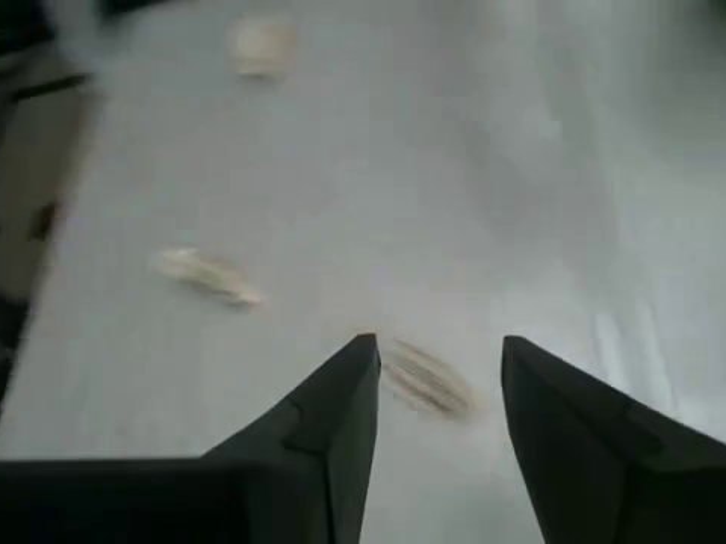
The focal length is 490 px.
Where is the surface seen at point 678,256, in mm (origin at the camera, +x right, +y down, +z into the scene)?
(187, -9, 278)

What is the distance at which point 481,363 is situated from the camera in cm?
29.2

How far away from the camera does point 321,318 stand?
0.34 m

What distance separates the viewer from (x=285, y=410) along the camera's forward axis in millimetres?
72

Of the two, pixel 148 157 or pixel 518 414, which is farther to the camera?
pixel 148 157

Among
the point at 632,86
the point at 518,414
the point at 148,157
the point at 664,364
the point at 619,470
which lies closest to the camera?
the point at 619,470

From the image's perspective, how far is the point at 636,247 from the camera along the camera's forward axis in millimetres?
288

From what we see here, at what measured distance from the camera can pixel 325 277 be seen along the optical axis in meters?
0.35

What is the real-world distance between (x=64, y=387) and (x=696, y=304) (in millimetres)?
437

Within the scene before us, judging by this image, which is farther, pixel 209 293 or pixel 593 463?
pixel 209 293

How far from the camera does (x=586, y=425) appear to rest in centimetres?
6.7

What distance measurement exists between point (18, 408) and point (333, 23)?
0.41 meters

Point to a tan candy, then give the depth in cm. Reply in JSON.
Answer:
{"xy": [428, 377], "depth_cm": 29.9}

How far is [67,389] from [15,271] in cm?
14.3

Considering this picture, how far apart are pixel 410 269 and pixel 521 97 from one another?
0.511ft

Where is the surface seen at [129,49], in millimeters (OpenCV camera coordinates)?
(-249, -239, 539)

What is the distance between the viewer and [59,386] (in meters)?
0.39

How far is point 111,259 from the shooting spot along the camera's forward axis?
0.42 meters
